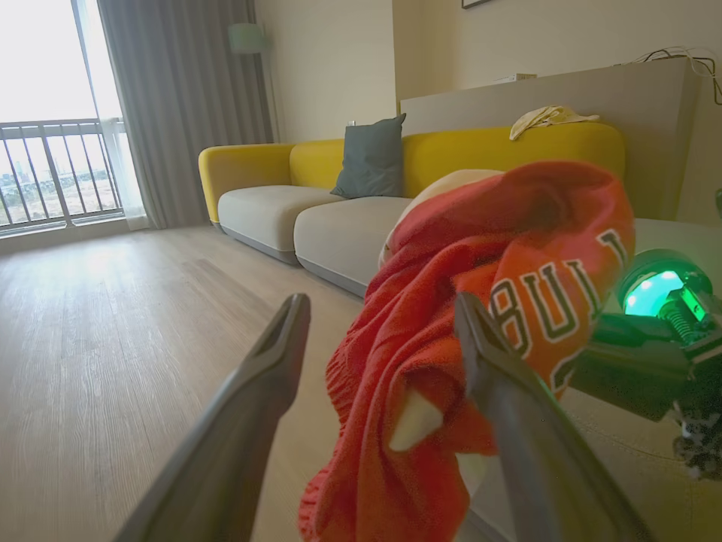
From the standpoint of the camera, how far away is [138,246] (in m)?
2.725

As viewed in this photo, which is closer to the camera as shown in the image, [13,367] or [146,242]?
[13,367]

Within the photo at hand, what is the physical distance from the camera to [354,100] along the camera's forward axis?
2.704 meters

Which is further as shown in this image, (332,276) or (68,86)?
(68,86)

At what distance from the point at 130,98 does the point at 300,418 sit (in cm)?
318.7

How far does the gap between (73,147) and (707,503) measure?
3893 mm

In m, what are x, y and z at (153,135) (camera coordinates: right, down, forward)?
(-1.724, -1.130, 3.153)

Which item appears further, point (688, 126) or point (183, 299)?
point (183, 299)

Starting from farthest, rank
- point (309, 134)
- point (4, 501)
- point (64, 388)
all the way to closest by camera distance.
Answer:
point (309, 134), point (64, 388), point (4, 501)

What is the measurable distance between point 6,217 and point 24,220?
0.106 meters

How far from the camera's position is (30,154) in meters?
2.833

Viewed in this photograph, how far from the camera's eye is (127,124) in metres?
3.011

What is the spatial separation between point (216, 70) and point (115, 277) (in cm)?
219.9

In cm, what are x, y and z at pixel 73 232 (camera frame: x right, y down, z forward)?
(-224.3, -29.8, 300.9)

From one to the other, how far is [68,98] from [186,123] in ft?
2.733

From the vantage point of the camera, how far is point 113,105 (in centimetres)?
302.9

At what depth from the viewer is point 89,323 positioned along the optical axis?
5.106 feet

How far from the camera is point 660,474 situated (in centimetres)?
33.2

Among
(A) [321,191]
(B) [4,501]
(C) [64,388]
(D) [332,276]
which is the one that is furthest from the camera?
(A) [321,191]

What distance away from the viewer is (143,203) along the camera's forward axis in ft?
10.637

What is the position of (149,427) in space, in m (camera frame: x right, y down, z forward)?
(-0.517, 0.384, 0.946)

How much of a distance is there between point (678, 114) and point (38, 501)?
2044mm

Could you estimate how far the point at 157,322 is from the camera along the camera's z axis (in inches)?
59.50
